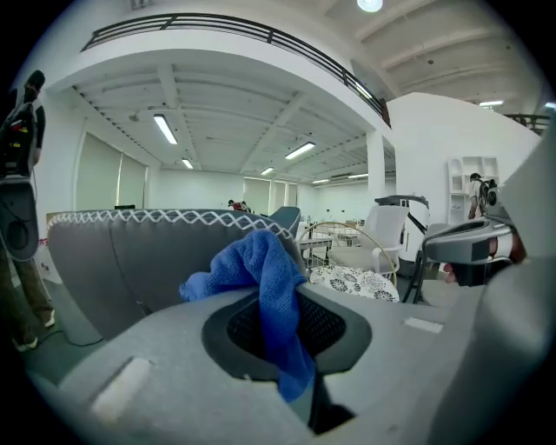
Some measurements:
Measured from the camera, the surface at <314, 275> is 0.6 m away.
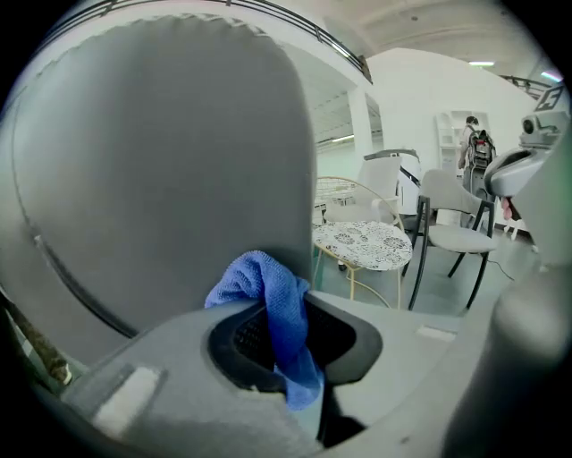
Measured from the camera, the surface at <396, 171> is 0.8 m away.
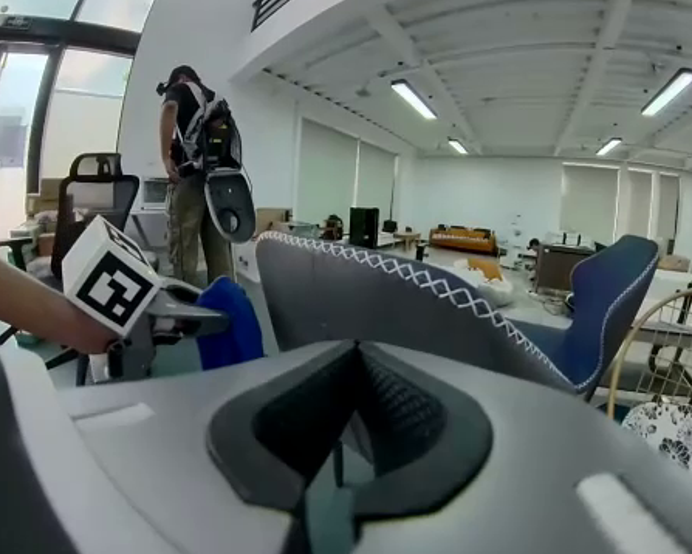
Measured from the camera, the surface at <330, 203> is 4.3 m away.
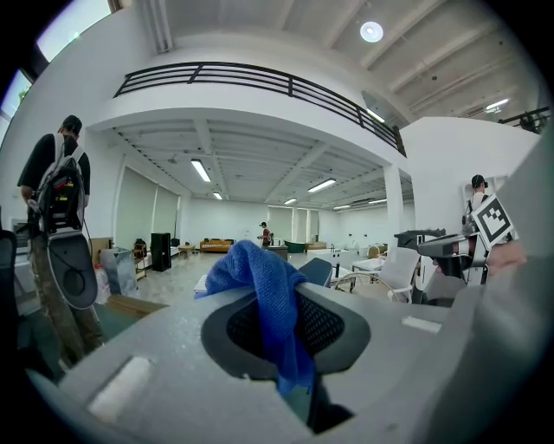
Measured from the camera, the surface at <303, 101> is 1.4 m away.
